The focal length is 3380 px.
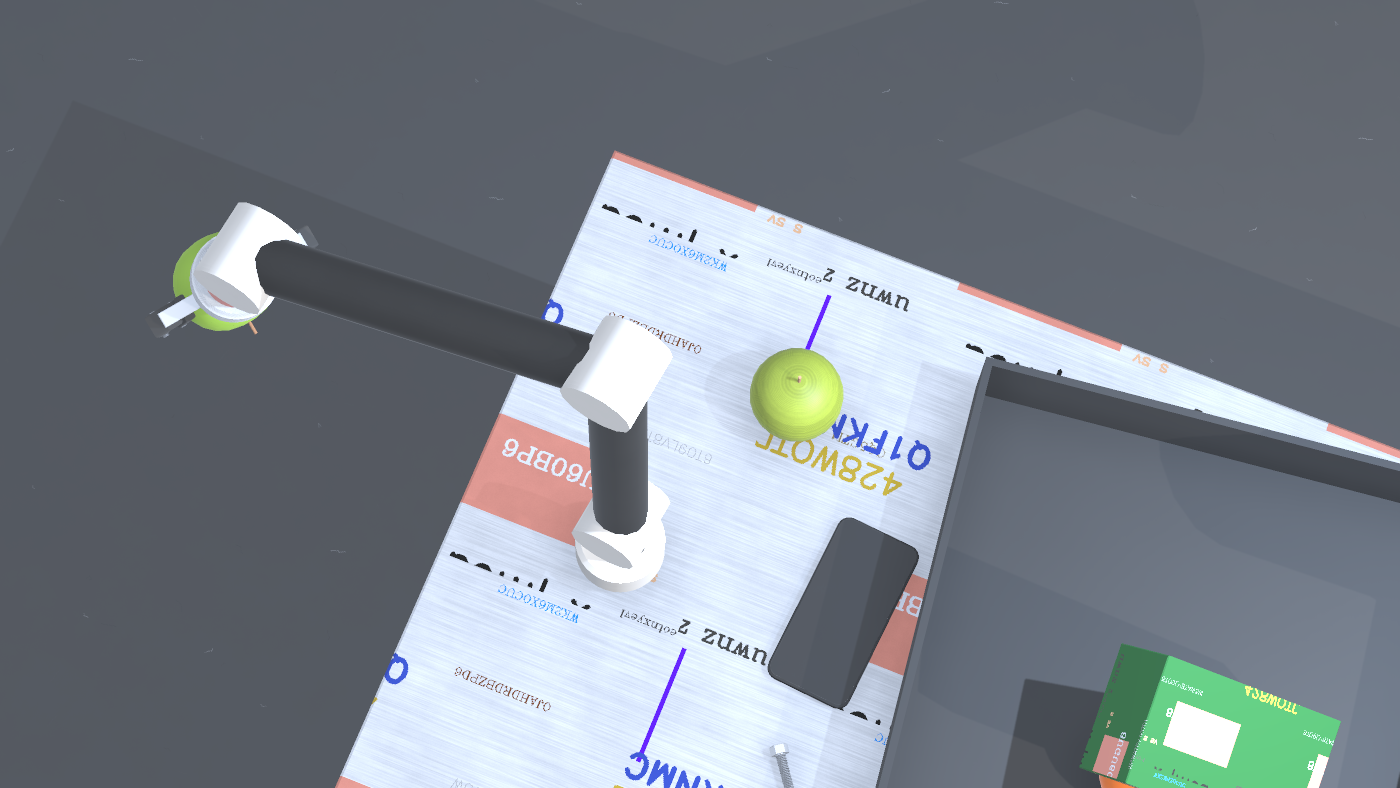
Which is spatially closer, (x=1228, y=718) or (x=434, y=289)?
(x=434, y=289)

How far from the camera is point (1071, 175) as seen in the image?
135.24 inches

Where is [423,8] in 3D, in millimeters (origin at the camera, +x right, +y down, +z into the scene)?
(-284, -396, 3471)

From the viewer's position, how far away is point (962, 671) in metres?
2.59

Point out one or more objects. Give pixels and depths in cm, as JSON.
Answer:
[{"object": "phone", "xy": [843, 613], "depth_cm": 259.3}, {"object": "box", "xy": [1201, 730], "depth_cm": 243.4}]

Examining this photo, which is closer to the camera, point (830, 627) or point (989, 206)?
point (830, 627)

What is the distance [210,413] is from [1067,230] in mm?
879

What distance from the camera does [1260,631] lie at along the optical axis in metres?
2.60

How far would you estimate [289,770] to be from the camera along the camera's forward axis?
10.570 feet

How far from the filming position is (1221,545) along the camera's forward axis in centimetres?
262.4

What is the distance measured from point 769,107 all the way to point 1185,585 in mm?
992

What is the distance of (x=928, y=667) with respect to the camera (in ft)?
8.49

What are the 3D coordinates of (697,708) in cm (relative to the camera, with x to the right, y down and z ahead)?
(-0.2, 24.0, 257.5)

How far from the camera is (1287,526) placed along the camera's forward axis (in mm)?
2631

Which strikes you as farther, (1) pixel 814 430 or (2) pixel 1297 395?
(2) pixel 1297 395

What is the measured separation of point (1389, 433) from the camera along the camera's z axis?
3.36 metres

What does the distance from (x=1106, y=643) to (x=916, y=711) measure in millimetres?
157

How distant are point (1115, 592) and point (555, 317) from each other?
489 millimetres
